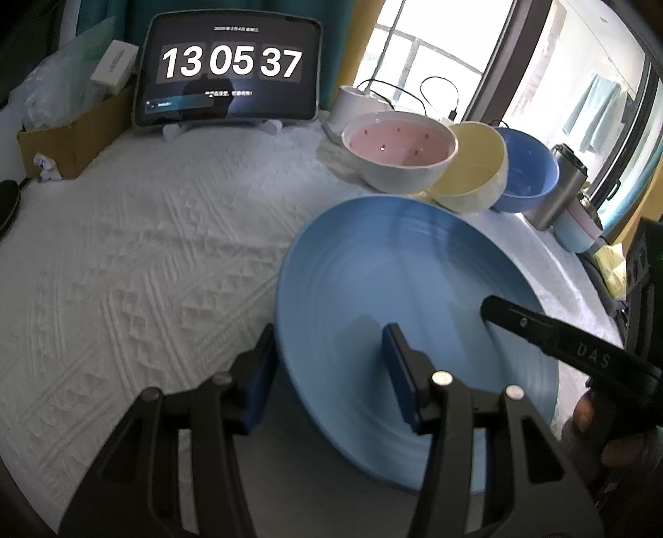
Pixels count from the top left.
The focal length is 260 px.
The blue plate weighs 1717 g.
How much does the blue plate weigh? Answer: 1717 g.
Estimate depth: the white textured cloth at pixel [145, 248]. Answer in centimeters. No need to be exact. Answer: 14
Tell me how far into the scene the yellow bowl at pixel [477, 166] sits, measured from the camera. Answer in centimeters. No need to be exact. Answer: 24
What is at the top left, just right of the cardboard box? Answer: It is a dark screen showing a digital clock.
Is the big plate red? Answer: No, it's blue.
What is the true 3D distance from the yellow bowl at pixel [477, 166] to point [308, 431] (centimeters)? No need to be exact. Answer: 30
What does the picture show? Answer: Black gripper jaws reach over a blue plate on a white textured cloth, with bowls, a flask and a screen showing the time behind it.
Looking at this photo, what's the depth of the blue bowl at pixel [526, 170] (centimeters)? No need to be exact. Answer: 31
